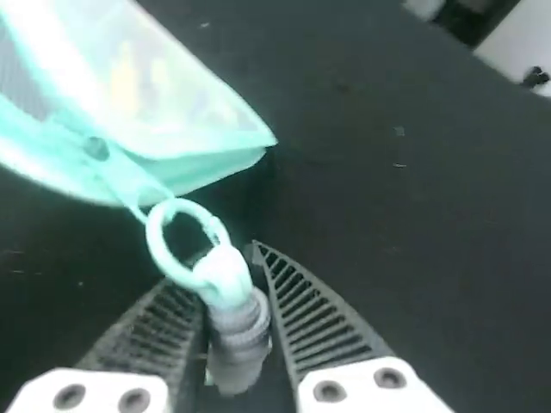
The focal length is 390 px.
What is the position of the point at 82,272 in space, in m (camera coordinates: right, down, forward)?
(-0.098, 0.037, 0.204)

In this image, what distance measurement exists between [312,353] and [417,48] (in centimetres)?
37.1

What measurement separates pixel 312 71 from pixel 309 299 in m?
0.258

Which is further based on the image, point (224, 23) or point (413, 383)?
point (224, 23)

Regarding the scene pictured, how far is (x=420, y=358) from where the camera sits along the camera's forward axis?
0.233 m

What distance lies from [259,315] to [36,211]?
0.164m

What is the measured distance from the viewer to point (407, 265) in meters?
0.261

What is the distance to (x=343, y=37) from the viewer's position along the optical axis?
0.360 metres

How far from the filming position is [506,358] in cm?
24.9

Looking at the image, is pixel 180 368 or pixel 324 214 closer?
pixel 180 368

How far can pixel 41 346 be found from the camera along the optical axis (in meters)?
0.184

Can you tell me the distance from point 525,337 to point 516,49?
4.813 ft

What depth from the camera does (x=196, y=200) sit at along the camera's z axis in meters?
0.241

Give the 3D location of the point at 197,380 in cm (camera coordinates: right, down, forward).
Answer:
(-1.8, 4.5, 9.7)

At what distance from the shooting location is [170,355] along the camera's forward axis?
8.7cm

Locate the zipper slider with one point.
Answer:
(95,147)

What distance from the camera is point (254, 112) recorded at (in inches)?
11.34
